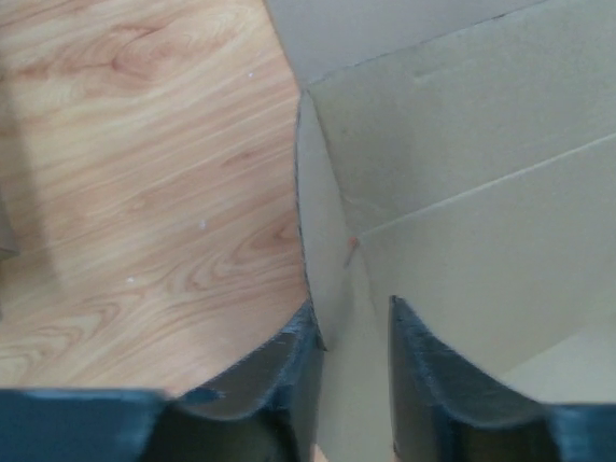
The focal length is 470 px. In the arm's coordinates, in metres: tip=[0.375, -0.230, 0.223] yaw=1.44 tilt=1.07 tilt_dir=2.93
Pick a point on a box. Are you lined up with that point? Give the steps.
Box: pixel (545, 137)
Where the gripper would land, going straight down: (355, 304)
Error right in the image ≈ 0.068 m
Error up in the image ≈ 0.060 m
Image right, in the arm's axes = (cos(yaw), sin(yaw)) = (cos(1.44), sin(1.44)) = (0.130, 0.991)
Image up, in the arm's axes = (-sin(yaw), cos(yaw)) = (-0.991, 0.130)
Move = error right × image right + error up × image up = 0.068 × (0.130, 0.991) + 0.060 × (-0.991, 0.130) = (-0.051, 0.075) m
Target = tip + move = (0.375, -0.230) + (-0.051, 0.075) = (0.324, -0.155) m
Distance to move = √((-0.051)² + 0.075²) = 0.091 m
Lined up (within 0.02 m)? 0.091 ≥ 0.02, so no
